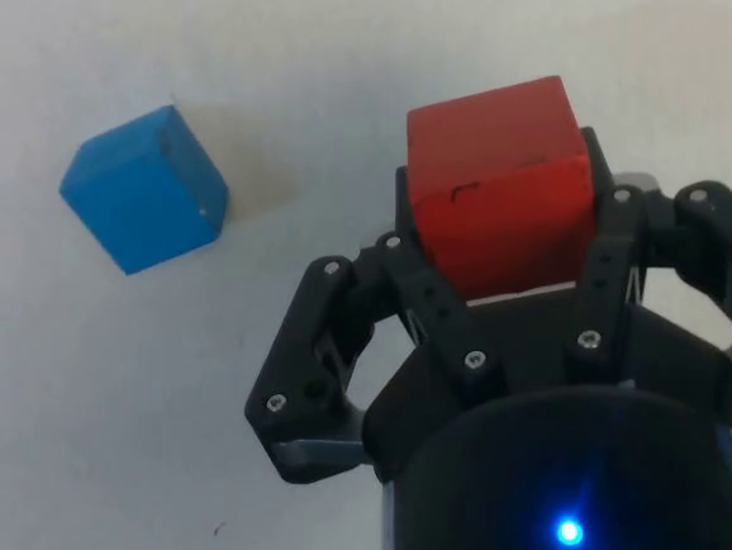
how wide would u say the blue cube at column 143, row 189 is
I'd estimate 6.5 cm.
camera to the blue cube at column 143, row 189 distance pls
Somewhere near 33.2 cm.
